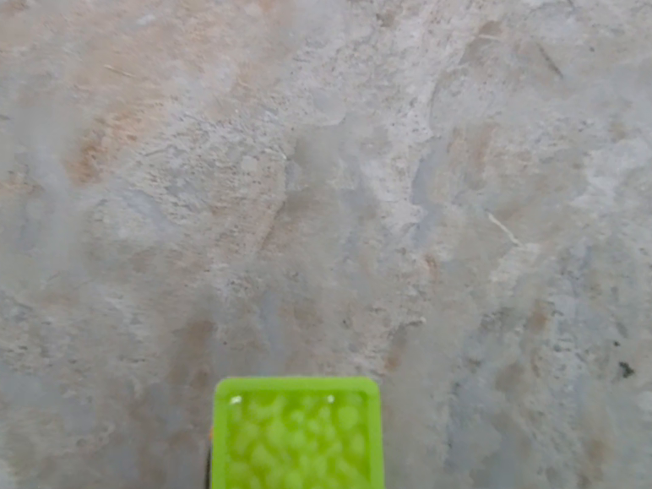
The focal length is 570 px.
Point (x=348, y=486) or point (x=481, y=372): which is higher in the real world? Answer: Point (x=348, y=486)
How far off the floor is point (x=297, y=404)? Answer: 0.06 meters
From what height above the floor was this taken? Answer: 0.14 meters
